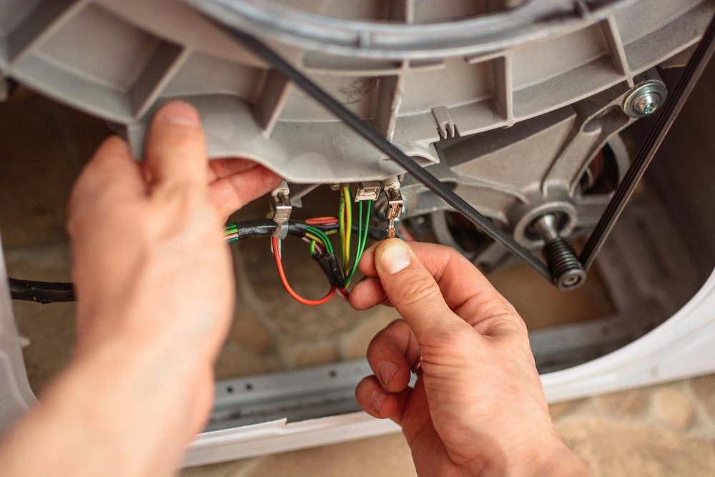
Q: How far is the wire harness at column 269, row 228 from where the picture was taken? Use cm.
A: 61.9 centimetres
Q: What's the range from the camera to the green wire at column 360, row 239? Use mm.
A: 632 millimetres
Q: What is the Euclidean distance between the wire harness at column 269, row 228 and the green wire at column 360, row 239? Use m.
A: 0.058 metres
